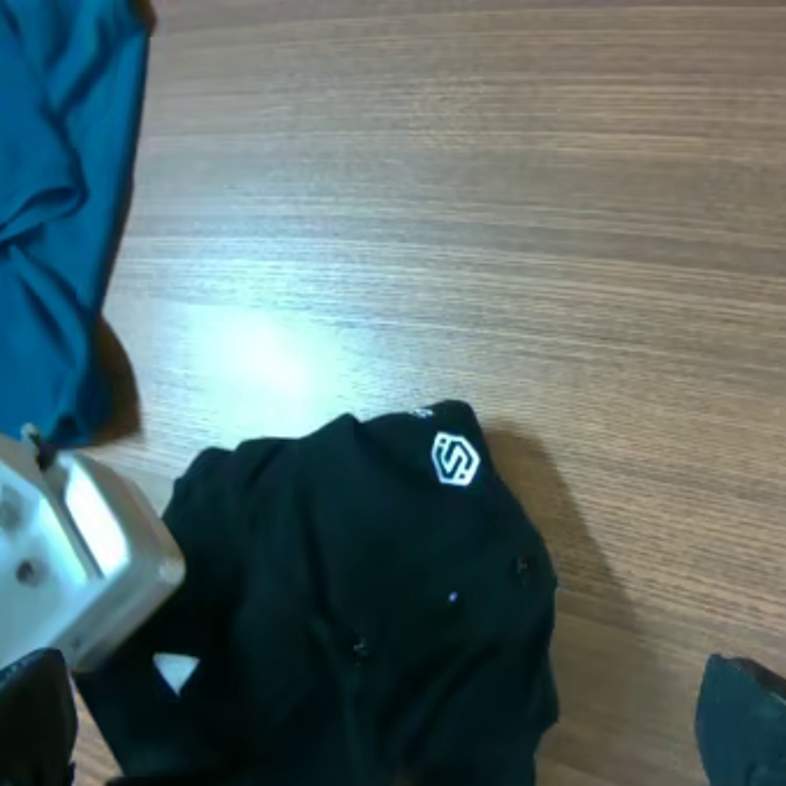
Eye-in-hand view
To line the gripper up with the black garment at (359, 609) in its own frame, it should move 17 millimetres to the left and 111 millimetres down.
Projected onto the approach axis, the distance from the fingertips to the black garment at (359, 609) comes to 153 millimetres.
